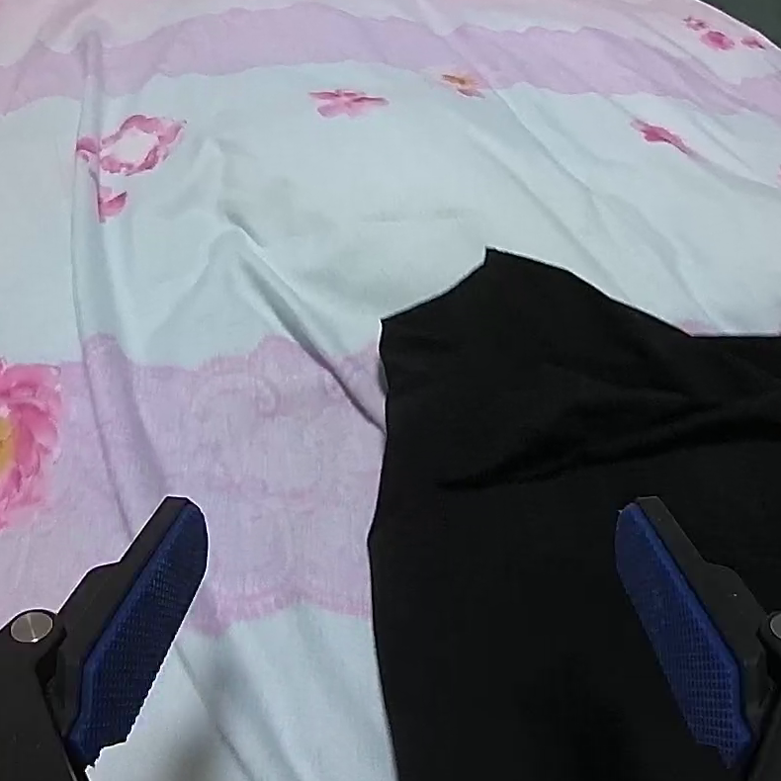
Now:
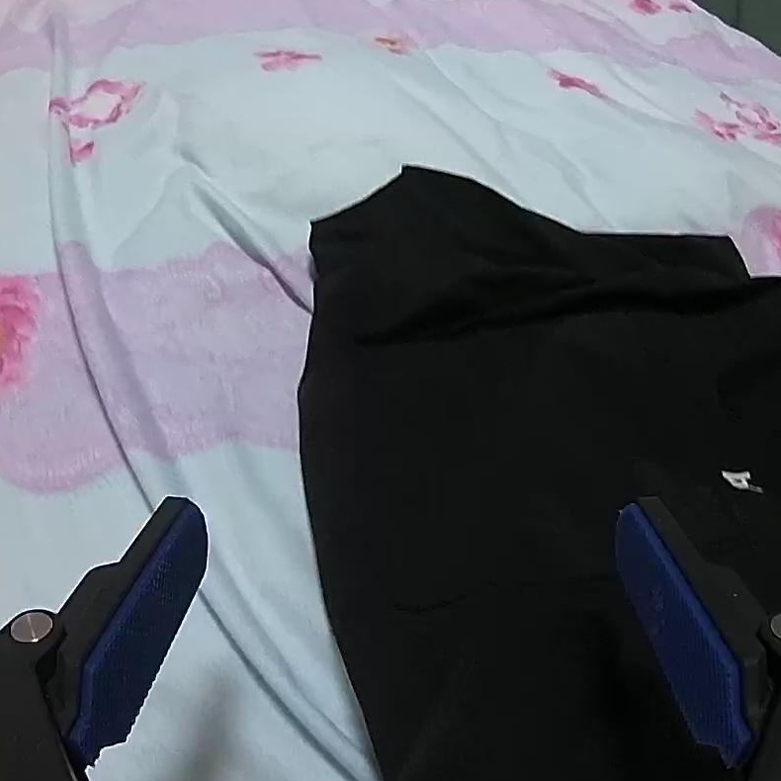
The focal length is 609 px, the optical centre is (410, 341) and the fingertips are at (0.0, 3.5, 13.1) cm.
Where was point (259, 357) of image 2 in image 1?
[322, 488]
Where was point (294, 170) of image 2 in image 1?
[358, 244]
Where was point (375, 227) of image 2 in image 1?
[458, 336]
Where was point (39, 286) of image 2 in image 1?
[60, 381]
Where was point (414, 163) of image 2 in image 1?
[499, 246]
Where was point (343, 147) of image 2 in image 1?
[415, 218]
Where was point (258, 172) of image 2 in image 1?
[316, 245]
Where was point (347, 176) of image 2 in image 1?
[421, 256]
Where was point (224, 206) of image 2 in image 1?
[277, 287]
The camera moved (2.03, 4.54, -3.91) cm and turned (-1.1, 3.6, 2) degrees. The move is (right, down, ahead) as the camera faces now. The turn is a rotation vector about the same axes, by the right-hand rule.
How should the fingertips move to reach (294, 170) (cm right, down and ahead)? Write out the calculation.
Same point in image 1: (358, 244)
Lens distortion: too large to triangulate
Estimated depth ≈ 33.3 cm
Right of the camera ≈ -6.6 cm
Down from the camera ≈ -9.7 cm
Offset = (right, down, depth) - fingertips = (-6.6, -9.7, 33.3) - (0.0, 3.5, 13.1) = (-6.6, -13.2, 20.2) cm
Is that point where the fingertips would close? no
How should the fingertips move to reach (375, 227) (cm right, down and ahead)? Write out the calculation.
Same point in image 1: (458, 336)
Lens distortion: small
Without the rotation = (458, 336) rotated by (1.1, -3.6, -2) degrees = (419, 323)
Shift in y = 323 - 227 = 96 px
Pixels from centre = 323 - 341 = -18 px
Depth = (focal length * move down - pixels from centre * move ahead) / shift = (609 * 4.54 - (-18) * (-3.91)) / 96 = (2764.86 - 70.38) / 96 = 2694.48 / 96 = 28.1 cm
Right of the camera = (x - centre x) * depth / focal length = (375 - 410) * 28.1 / 609 = -1.6 cm
Down from the camera = (y - centre y) * depth / focal length = (227 - 341) * 28.1 / 609 = -5.3 cm
Offset = (right, down, depth) - fingertips = (-1.6, -5.3, 28.1) - (0.0, 3.5, 13.1) = (-1.6, -8.8, 15.0) cm
Is that point where the fingertips would close? no
